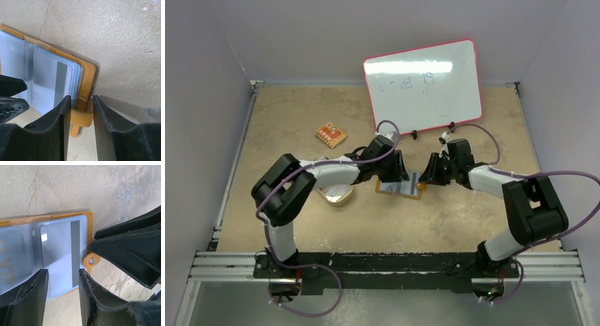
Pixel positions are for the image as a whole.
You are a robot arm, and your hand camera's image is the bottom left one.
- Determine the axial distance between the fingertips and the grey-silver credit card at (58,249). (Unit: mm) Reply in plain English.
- Along where the gripper points, the separation between its tips and the grey-silver credit card at (58,249) is 26 millimetres.
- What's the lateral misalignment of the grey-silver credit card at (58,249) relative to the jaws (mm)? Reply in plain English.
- The left/right displacement of the grey-silver credit card at (58,249) relative to the tool tip is 5 millimetres left.
